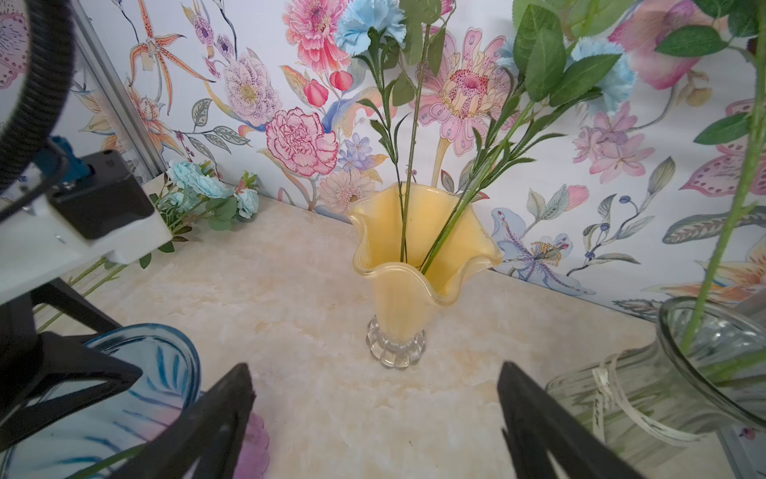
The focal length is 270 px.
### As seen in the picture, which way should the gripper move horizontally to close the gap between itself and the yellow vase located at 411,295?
right

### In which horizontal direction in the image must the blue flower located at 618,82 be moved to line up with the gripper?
left

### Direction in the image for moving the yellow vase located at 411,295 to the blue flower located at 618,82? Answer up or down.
up

